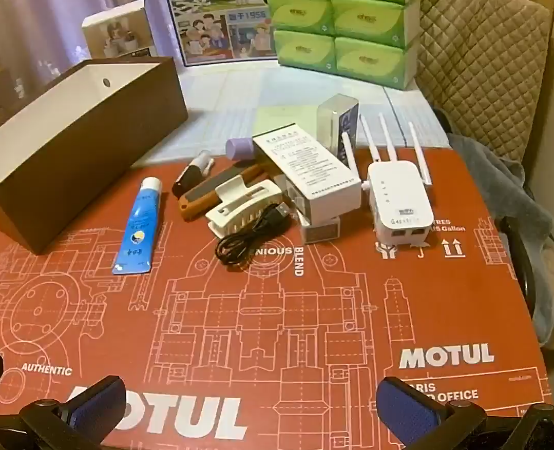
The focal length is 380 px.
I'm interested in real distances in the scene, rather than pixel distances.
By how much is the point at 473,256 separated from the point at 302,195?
0.19 meters

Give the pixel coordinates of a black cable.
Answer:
(252, 236)

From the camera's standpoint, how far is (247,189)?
435 mm

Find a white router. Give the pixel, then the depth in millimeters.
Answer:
[398, 200], 379 millimeters

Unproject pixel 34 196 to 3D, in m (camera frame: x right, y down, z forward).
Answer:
(-0.299, -0.046, 0.410)

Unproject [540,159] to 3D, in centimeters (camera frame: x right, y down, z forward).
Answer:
(73.6, -21.4, 88.4)

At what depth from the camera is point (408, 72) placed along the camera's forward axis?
24.41 inches

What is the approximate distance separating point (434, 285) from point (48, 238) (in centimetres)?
46.7

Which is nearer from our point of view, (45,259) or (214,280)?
(214,280)

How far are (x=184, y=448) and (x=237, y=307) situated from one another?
14.0cm

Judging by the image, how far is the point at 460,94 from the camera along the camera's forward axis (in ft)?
2.68

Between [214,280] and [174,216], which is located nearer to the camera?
[214,280]

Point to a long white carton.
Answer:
[306,169]

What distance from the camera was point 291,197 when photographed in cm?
40.3

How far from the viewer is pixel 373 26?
1.892ft

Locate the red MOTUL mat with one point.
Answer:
(252, 302)

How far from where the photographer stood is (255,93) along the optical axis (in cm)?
67.1

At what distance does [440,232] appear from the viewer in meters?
0.40

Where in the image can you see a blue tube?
(139, 225)

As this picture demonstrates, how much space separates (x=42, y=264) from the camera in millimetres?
422

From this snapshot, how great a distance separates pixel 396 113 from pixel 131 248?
1.461 ft

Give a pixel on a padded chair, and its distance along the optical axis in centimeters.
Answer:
[482, 61], 75.7 centimeters

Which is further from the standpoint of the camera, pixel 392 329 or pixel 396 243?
pixel 396 243
